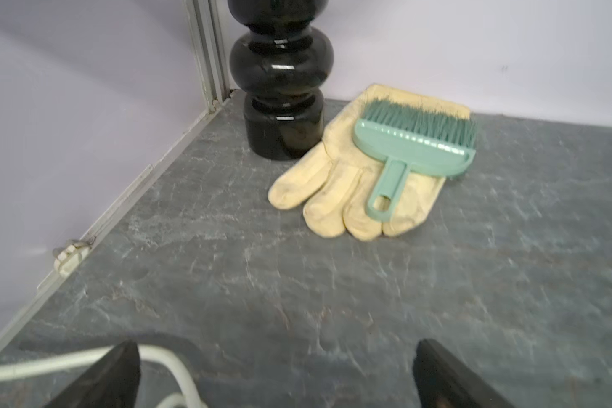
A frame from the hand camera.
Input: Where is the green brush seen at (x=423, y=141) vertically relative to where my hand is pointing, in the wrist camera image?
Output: Up: 0.1 inches
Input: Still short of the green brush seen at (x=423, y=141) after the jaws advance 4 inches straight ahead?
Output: Yes
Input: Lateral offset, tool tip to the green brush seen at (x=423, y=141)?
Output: Right: 6.3 inches
